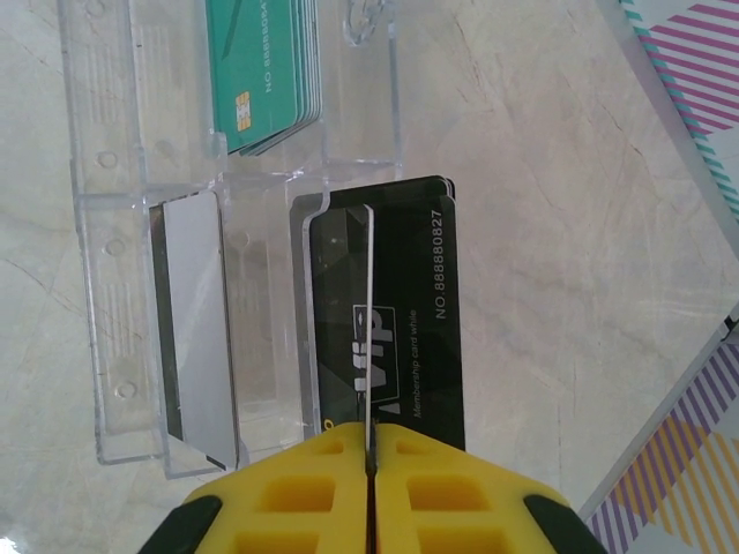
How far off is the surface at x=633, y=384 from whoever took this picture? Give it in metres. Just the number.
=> 0.299
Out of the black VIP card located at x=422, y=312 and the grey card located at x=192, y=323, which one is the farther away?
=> grey card
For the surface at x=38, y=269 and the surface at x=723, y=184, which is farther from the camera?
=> surface at x=723, y=184
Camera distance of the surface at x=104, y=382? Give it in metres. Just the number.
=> 0.191
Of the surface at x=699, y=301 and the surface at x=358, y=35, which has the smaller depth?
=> surface at x=358, y=35
